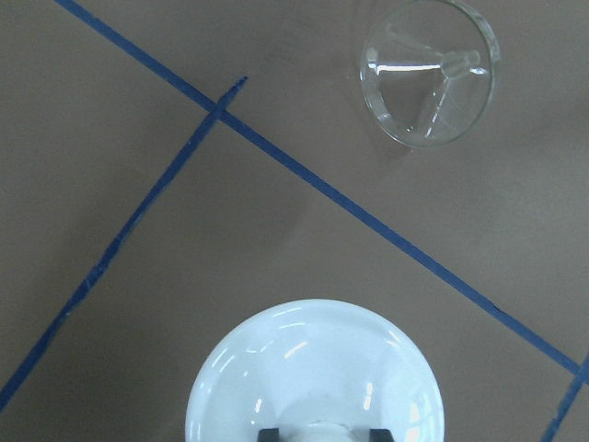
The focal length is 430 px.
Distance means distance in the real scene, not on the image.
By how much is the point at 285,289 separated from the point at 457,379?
16.6 centimetres

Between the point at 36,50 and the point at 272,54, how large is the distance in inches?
8.04

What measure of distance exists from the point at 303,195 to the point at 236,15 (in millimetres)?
173

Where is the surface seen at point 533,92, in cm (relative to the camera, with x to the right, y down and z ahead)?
(22.2, -12.1, 39.5)

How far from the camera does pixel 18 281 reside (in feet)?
1.139

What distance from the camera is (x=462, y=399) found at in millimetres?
362

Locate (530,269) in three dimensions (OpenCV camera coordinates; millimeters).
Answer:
(209, 41, 377)

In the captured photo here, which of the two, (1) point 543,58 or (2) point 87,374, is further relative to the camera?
(1) point 543,58

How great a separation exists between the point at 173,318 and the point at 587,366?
0.360 meters

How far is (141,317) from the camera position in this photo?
0.352 metres

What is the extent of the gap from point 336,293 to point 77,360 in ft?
0.716

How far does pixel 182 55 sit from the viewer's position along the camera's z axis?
37.4cm

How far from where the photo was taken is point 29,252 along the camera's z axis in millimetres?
350

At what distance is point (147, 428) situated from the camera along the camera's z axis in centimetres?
34.5

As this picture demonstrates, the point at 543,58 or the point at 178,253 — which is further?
the point at 543,58

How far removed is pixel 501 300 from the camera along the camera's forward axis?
1.222 ft

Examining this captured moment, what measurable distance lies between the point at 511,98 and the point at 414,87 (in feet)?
0.310

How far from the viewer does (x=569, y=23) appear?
409mm

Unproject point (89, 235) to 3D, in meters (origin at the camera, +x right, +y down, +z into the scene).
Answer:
(-0.170, 0.010, 0.355)

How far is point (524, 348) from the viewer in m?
0.371
